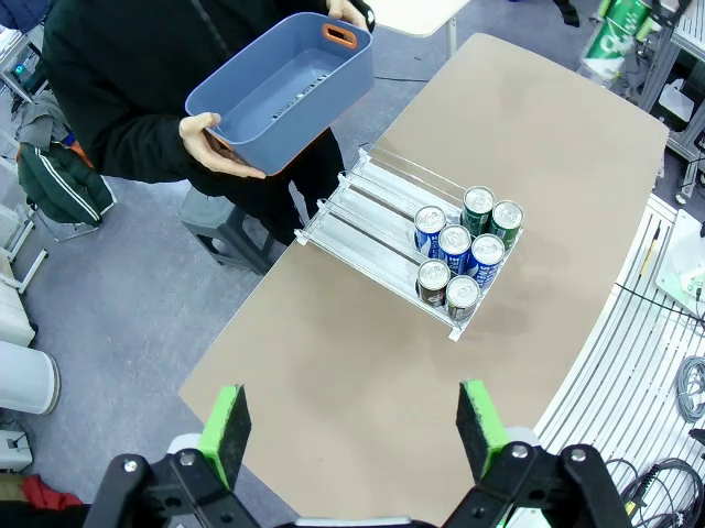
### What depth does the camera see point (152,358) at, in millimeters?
approx. 1775 millimeters

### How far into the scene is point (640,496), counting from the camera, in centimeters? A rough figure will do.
approx. 58 centimeters

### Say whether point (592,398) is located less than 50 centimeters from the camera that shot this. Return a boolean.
false

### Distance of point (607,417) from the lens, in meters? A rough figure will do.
approx. 0.69 meters

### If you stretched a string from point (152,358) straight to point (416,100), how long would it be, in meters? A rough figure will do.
approx. 1.70 meters

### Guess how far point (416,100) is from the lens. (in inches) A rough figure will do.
approx. 35 inches

